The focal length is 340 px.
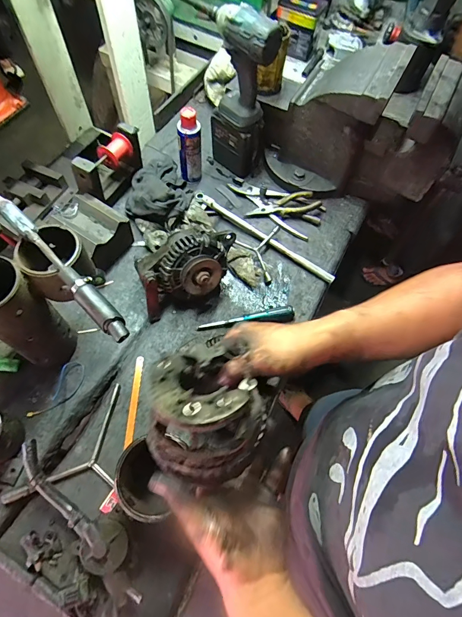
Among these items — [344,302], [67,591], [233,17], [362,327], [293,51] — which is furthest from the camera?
[344,302]

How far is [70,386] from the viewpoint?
1.982 feet

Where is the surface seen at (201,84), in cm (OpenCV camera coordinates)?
(-8.3, -63.3, 96.2)

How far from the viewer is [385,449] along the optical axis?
308 mm

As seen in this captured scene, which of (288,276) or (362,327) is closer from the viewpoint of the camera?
(362,327)

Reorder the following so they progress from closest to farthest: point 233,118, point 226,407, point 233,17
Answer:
point 226,407 < point 233,17 < point 233,118

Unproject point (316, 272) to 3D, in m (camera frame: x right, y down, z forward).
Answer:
(0.187, -0.079, 0.751)

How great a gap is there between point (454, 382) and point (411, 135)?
0.54m

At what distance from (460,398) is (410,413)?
0.223 ft

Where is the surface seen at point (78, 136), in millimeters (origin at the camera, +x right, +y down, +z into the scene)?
(-525, -593, 1176)

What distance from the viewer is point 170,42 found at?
1.02 meters

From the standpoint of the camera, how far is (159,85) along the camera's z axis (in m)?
1.15

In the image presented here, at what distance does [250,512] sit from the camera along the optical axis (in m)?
0.36

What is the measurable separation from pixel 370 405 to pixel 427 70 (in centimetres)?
102.0

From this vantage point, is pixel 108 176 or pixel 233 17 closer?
pixel 233 17

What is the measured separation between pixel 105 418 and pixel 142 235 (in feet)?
1.26

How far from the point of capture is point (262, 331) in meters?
0.40

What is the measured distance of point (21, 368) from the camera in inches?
24.35

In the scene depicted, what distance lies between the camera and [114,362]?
0.65 m

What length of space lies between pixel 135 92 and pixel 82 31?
3.092 ft

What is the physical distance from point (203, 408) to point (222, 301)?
0.43m

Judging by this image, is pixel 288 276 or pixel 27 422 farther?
pixel 288 276

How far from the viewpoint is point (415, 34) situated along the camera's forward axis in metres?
0.86
